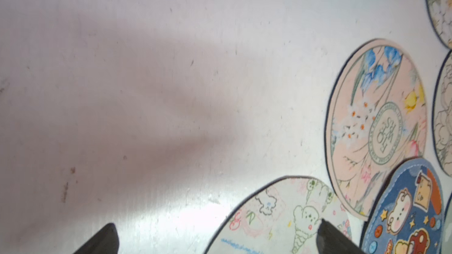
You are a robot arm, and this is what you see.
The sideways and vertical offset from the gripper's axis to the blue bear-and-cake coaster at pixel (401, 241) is 22.3 centimetres to the right and 14.3 centimetres down.
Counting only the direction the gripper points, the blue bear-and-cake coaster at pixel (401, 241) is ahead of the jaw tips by 9.3 centimetres.
